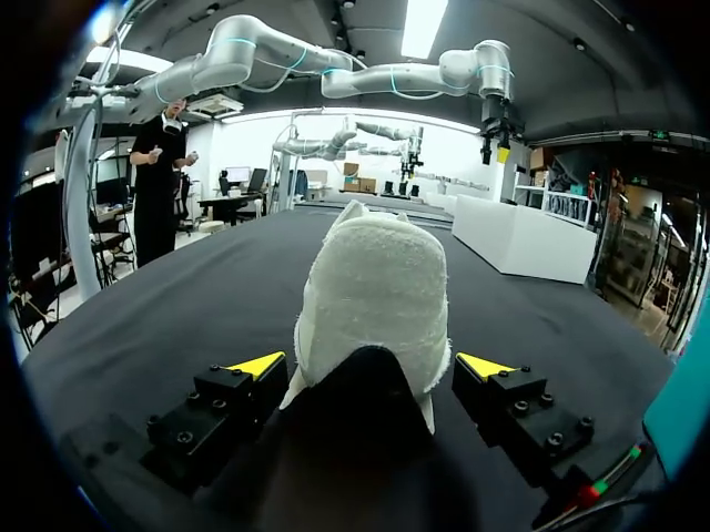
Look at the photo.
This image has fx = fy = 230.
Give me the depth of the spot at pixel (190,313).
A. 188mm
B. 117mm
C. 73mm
A.

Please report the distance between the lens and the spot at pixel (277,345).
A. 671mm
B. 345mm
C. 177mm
C.

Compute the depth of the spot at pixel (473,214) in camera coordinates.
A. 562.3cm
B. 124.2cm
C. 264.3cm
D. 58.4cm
D.

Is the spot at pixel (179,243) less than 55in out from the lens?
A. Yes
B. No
B.

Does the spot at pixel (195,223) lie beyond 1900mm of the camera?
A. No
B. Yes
B.

